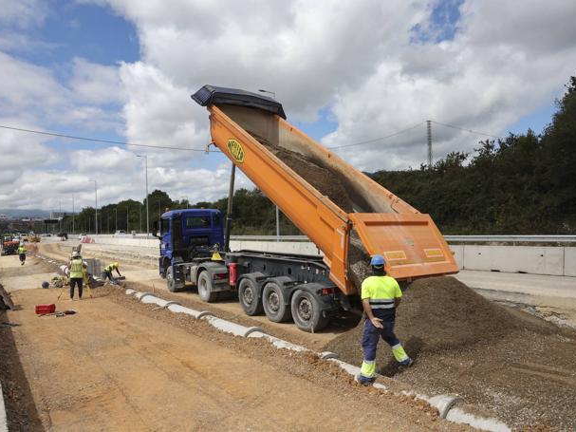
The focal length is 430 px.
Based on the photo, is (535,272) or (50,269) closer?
(535,272)

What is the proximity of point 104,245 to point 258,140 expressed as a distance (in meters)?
38.5

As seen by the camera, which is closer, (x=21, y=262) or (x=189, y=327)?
(x=189, y=327)

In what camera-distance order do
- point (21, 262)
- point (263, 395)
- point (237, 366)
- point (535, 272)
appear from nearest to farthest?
point (263, 395) < point (237, 366) < point (535, 272) < point (21, 262)

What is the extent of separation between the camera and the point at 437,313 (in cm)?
589

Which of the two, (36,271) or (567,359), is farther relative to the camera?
(36,271)

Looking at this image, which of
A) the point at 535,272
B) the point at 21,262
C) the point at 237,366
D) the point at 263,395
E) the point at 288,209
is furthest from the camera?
the point at 21,262

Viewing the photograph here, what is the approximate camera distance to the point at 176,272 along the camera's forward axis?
40.6 feet

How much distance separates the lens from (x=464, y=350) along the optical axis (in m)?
5.48

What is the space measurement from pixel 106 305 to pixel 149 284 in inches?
150

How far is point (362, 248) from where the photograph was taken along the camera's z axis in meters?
6.74

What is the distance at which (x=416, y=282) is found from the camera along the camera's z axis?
21.0 feet

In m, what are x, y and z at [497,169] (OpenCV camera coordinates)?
(15.12, -3.36, 31.18)

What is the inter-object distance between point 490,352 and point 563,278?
304 inches

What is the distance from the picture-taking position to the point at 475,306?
6149 millimetres

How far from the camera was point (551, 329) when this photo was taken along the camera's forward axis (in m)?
6.60

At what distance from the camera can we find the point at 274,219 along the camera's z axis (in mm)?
42298

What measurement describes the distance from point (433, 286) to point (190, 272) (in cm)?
733

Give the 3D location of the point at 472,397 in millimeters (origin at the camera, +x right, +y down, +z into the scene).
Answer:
(1924, 1895, 4517)

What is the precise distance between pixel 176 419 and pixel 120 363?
215 centimetres

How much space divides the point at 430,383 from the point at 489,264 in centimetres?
999

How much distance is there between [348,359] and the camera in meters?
5.75

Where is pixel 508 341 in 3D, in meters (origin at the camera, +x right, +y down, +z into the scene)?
(2.93, 1.67, 5.76)
